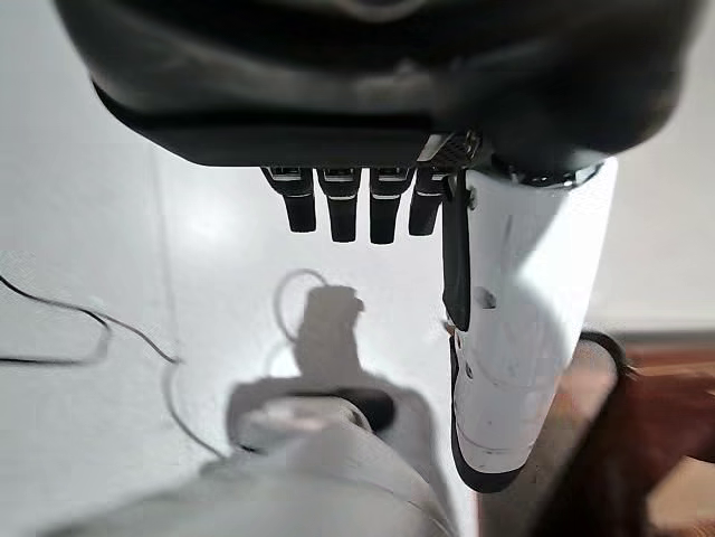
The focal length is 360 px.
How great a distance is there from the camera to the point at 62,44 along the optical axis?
2.151ft

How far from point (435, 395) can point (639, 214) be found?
0.532 meters

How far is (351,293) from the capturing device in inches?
24.41

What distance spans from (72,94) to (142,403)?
550mm

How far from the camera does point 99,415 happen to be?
0.537 meters

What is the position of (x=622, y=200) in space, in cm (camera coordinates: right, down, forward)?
(49.5, -12.0, 70.2)

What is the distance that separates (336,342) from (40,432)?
1.475ft

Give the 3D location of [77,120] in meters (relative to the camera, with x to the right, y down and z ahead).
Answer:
(-0.508, -0.249, 0.630)

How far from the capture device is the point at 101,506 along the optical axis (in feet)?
1.681

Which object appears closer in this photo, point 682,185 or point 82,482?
point 82,482

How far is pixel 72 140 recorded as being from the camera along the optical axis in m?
0.623

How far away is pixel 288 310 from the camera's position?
599 mm

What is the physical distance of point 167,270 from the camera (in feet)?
1.945

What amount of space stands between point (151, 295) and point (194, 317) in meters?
0.078

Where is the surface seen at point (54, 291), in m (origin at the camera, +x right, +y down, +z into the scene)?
(-0.496, 0.046, 0.570)

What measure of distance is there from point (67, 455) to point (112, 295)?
0.236 m

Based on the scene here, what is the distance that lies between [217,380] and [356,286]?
0.265 metres

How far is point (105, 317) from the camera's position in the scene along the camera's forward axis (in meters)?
0.569

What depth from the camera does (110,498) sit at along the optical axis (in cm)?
51.4
